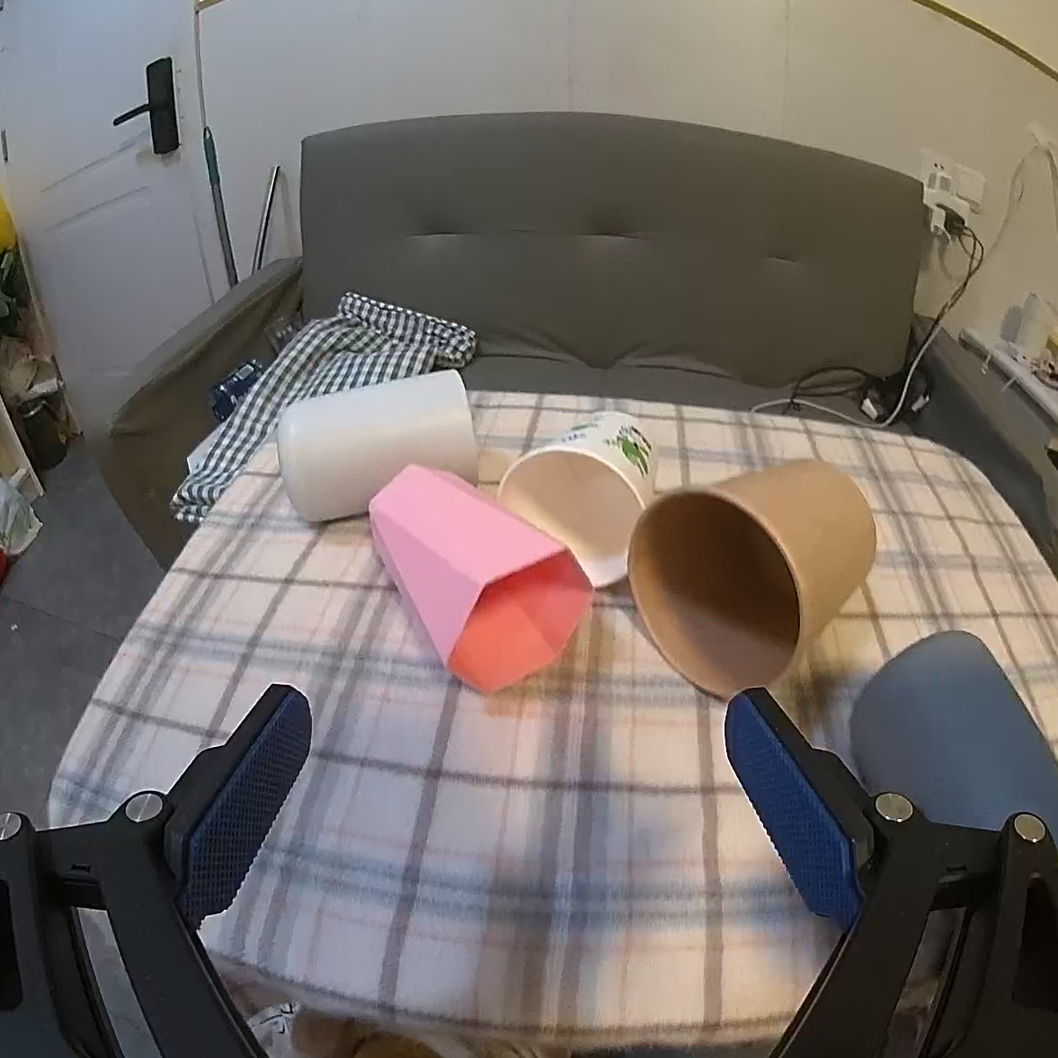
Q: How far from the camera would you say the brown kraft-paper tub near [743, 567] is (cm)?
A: 26.4 cm.
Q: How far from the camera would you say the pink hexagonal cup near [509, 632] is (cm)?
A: 24.4 cm.
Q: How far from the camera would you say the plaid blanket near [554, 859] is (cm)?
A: 16.9 cm.
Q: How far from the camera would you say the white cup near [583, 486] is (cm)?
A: 24.5 cm.
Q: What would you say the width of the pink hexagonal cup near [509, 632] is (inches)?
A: 2.3 in.
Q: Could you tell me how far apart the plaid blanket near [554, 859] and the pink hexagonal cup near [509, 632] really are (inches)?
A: 4.1 in.
